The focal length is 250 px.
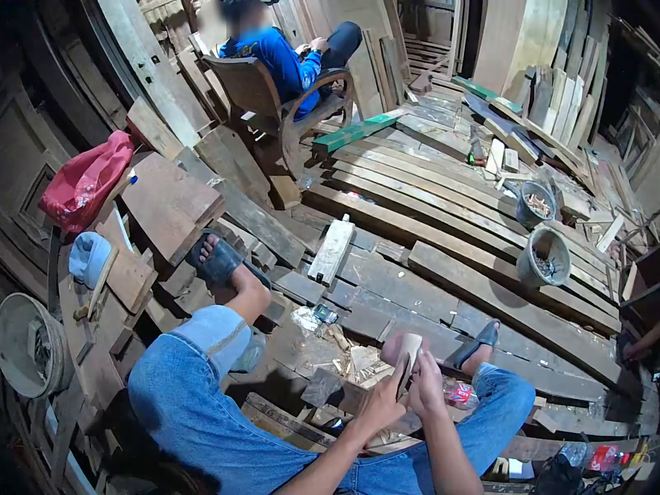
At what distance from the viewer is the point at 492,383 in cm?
50.9

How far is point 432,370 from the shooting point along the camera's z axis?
0.423 meters

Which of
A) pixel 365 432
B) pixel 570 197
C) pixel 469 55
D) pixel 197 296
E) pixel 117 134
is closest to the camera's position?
pixel 365 432

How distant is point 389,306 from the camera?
1.093m

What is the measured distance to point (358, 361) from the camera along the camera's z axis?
3.251 feet

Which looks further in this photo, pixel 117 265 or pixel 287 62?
pixel 287 62

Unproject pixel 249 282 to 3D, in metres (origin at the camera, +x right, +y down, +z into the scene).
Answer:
(-0.202, 0.089, 0.612)

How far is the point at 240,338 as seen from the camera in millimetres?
439

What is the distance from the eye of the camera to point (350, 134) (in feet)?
4.550

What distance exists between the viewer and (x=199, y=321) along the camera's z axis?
1.313ft

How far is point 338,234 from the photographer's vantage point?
1221mm

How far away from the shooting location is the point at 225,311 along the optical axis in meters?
0.477

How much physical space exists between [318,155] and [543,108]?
1.984 m

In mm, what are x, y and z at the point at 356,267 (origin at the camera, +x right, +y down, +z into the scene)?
(126, 97, 1201)

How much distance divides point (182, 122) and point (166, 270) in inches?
30.42

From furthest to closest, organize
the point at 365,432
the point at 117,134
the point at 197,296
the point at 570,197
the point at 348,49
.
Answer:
1. the point at 570,197
2. the point at 348,49
3. the point at 117,134
4. the point at 197,296
5. the point at 365,432

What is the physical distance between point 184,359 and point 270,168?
1.305 m

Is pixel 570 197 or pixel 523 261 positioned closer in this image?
pixel 523 261

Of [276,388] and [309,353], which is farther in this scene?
[276,388]

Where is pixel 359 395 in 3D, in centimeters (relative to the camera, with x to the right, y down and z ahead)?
(7.1, 37.0, 55.5)

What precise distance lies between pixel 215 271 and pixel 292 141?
84.7cm

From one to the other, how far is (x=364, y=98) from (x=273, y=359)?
163.4 centimetres

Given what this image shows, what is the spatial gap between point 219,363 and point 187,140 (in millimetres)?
1038
